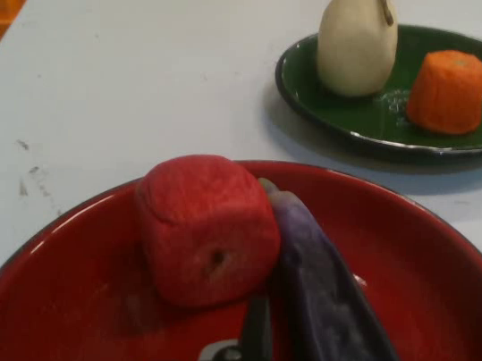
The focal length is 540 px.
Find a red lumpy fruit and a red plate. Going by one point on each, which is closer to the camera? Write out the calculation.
Red lumpy fruit: pixel (207, 228), depth ≈ 25.1 cm
Red plate: pixel (430, 268), depth ≈ 29.1 cm
Comparison: 25.1 < 29.1
Answer: red lumpy fruit
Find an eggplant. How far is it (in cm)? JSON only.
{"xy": [327, 303], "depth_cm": 24.7}
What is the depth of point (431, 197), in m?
0.366
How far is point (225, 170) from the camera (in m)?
0.274
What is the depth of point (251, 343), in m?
0.136
